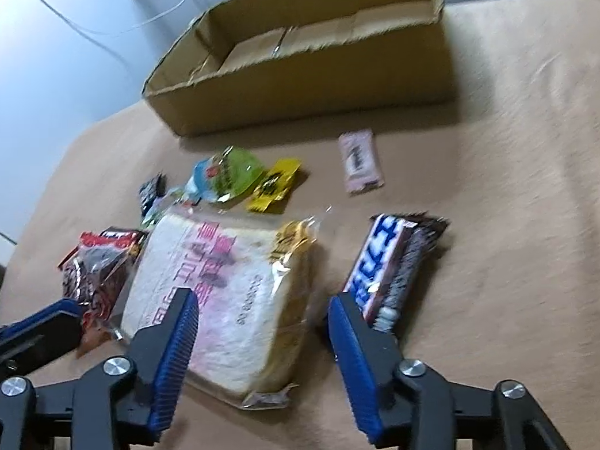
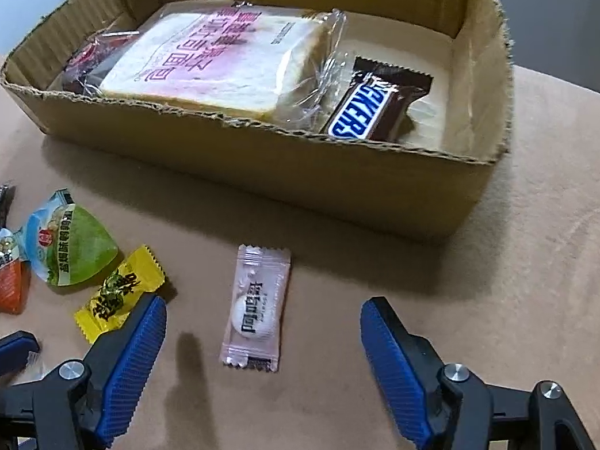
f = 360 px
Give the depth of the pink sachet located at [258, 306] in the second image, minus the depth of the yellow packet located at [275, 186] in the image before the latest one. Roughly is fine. -4 inches
